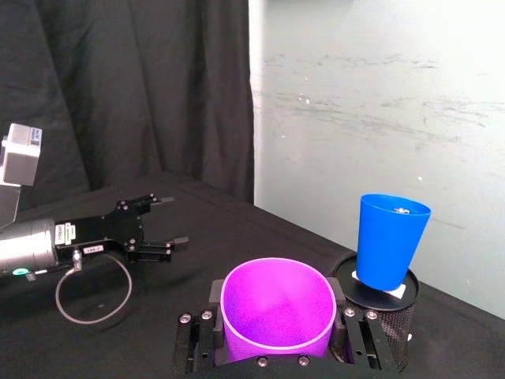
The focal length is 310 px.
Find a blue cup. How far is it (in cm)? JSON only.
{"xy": [393, 221], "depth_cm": 27.0}
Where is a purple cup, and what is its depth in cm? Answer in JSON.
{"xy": [278, 302], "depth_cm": 16.7}
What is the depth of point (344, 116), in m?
0.79
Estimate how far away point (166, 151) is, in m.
0.89
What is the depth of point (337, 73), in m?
0.77
